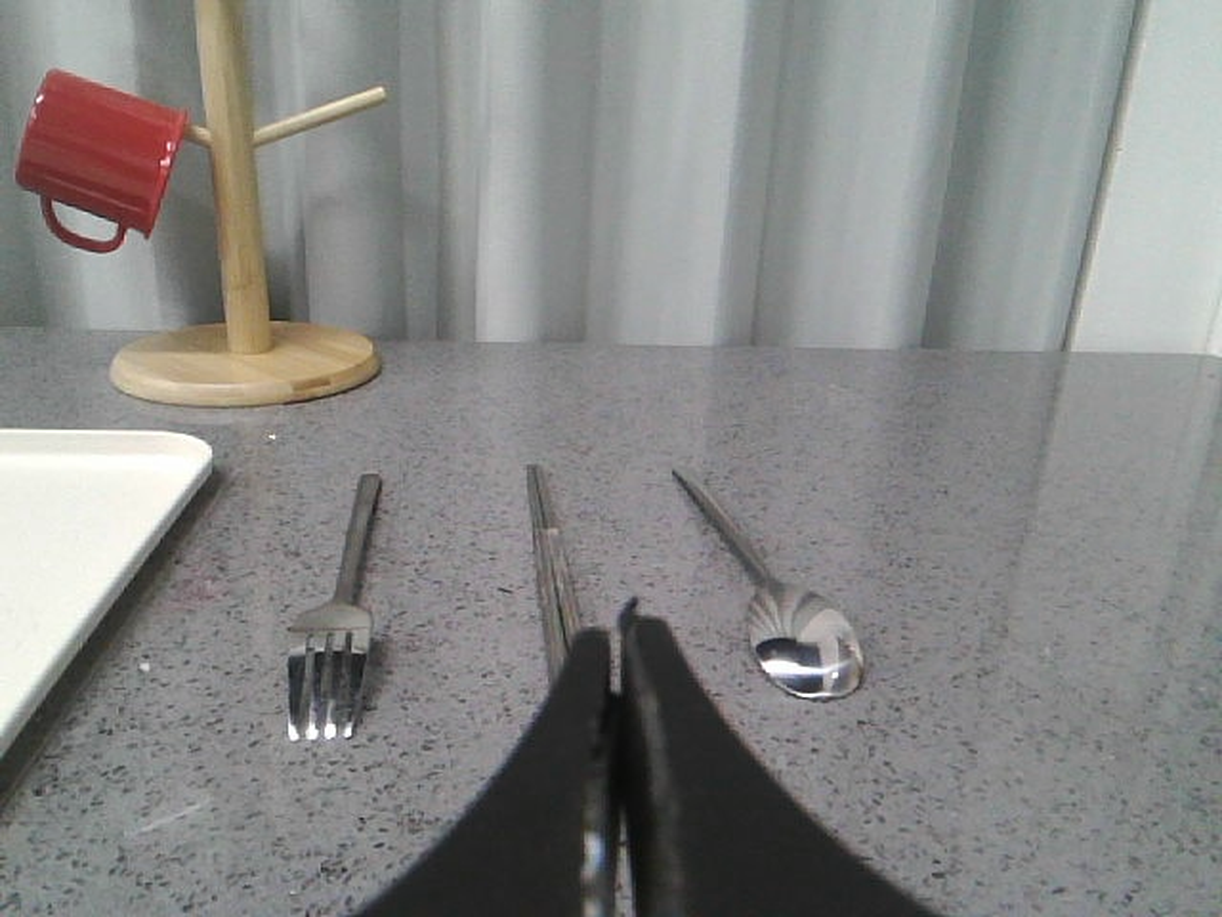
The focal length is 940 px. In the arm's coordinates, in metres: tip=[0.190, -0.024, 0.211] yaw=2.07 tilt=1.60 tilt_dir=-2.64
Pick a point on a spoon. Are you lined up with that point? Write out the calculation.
Spoon: at (793, 633)
Where the gripper would land, going straight down: below the picture
Offset right in the picture ≈ 0.058 m
Offset up in the picture ≈ 0.172 m
Picture right, in the arm's axes = (cos(yaw), sin(yaw)) = (cos(2.07), sin(2.07)) = (-0.479, 0.878)
Picture up, in the arm's axes = (-sin(yaw), cos(yaw)) = (-0.878, -0.479)
Move = offset right × picture right + offset up × picture up = 0.058 × (-0.479, 0.878) + 0.172 × (-0.878, -0.479) = (-0.179, -0.031) m
Goal = tip + move = (0.190, -0.024) + (-0.179, -0.031) = (0.011, -0.055) m
Distance to move = √((-0.179)² + (-0.031)²) = 0.182 m
Lined up (within 0.02 m)? 0.182 ≥ 0.02, so no
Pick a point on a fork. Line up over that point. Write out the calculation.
Fork: at (340, 612)
Where the gripper would land, going straight down: below the picture
Offset right in the picture ≈ -0.089 m
Offset up in the picture ≈ 0.168 m
Picture right, in the arm's axes = (cos(yaw), sin(yaw)) = (cos(2.07), sin(2.07)) = (-0.479, 0.878)
Picture up, in the arm's axes = (-sin(yaw), cos(yaw)) = (-0.878, -0.479)
Move = offset right × picture right + offset up × picture up = -0.089 × (-0.479, 0.878) + 0.168 × (-0.878, -0.479) = (-0.105, -0.159) m
Goal = tip + move = (0.190, -0.024) + (-0.105, -0.159) = (0.085, -0.183) m
Distance to move = √((-0.105)² + (-0.159)²) = 0.191 m
Lined up already (within 0.02 m)? 0.191 ≥ 0.02, so no
